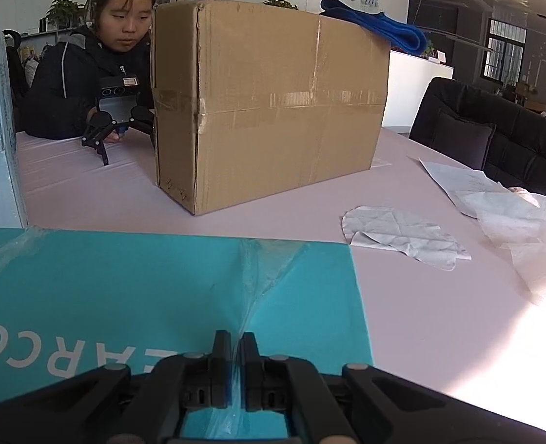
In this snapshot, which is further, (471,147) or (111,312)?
(471,147)

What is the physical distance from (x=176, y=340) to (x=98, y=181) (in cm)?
48.2

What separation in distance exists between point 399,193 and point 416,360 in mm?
385

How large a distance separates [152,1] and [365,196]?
0.75 m

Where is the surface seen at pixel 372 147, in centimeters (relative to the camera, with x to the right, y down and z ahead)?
(19.6, -14.6, 68.1)

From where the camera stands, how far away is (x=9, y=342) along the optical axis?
5.18 inches

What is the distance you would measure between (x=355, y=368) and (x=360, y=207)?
1.573 feet

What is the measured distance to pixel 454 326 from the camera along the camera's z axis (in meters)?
0.34

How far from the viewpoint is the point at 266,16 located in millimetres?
402

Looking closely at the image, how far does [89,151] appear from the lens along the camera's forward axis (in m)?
0.67

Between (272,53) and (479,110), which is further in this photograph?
(479,110)

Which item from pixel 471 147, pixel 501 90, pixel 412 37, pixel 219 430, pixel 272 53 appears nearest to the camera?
pixel 219 430

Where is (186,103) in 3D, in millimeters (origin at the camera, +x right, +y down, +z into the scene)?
(-100, -143, 409)

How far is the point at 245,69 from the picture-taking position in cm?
41.5

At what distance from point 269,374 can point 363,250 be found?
1.208ft

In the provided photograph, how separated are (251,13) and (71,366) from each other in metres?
0.41

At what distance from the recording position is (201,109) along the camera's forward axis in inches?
15.70

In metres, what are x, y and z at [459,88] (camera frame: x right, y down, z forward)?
(1.131, -0.811, 1.869)

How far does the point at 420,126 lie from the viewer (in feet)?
6.41

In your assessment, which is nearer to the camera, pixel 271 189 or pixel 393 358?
pixel 393 358

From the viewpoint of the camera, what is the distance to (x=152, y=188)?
1.756 feet

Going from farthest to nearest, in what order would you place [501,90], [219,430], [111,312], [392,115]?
[501,90] > [392,115] > [111,312] > [219,430]

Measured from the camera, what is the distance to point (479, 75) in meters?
6.22
